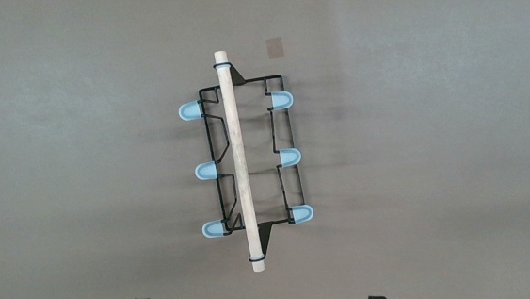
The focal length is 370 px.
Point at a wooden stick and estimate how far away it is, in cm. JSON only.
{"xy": [221, 62], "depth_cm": 39.2}
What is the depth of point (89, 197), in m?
0.591
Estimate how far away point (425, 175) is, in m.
0.580
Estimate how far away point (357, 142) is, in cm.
57.6
